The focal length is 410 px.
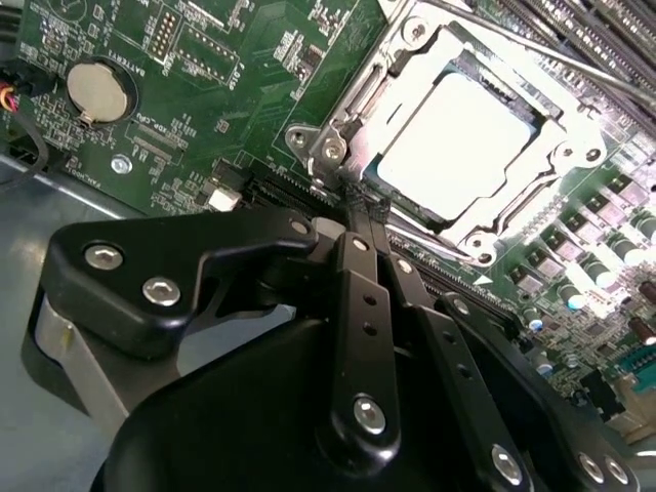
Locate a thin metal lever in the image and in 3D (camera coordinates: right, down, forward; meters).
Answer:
(569,60), at (0.080, -0.060, 0.132)

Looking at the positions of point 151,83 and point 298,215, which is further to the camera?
point 151,83

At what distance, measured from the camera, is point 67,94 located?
5.57 inches

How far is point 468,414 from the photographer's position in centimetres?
7.0

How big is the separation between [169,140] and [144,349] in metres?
0.104

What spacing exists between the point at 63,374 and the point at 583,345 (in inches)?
8.65

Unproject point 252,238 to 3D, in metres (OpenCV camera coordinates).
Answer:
(-0.018, -0.001, 0.099)

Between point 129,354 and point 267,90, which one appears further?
point 267,90

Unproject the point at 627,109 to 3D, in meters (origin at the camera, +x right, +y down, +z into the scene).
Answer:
(0.104, -0.047, 0.139)

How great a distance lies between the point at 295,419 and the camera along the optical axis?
65 millimetres

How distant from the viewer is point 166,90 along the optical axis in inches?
5.59

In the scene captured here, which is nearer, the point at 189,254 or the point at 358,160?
the point at 189,254

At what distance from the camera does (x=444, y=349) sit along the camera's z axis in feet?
0.284

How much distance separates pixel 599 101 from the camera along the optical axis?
0.457 ft

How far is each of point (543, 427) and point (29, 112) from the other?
0.188m

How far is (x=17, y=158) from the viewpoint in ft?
0.479

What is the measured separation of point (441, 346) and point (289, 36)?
107 mm

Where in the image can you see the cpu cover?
(534, 168)

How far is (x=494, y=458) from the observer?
0.209 ft
